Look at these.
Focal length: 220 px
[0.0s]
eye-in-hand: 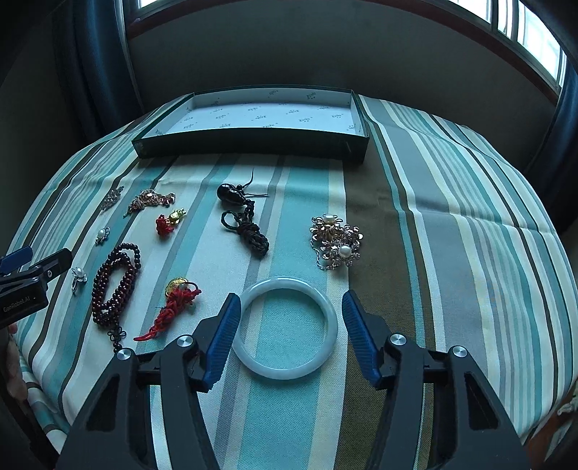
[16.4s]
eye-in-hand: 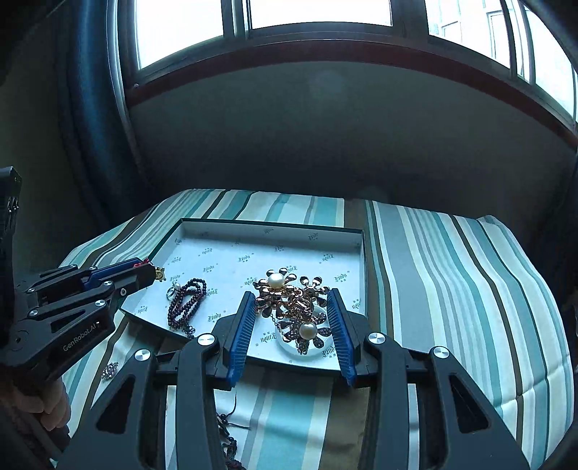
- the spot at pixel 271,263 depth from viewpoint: 33.1 centimeters
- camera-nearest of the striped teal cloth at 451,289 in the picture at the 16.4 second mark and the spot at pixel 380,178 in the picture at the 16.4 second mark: the striped teal cloth at 451,289 in the picture at the 16.4 second mark
